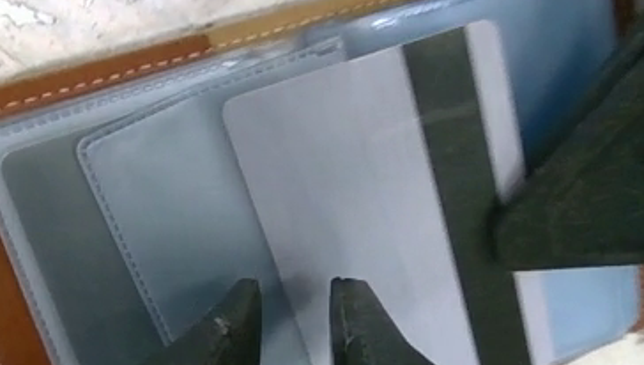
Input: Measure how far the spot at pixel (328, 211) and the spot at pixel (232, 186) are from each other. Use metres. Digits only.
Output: 0.020
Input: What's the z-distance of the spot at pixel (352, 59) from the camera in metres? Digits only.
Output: 0.152
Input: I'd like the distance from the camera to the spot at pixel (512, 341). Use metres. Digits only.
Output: 0.178
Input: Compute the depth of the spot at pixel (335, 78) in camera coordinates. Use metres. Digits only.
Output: 0.152
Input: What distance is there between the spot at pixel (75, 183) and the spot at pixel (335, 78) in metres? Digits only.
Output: 0.053
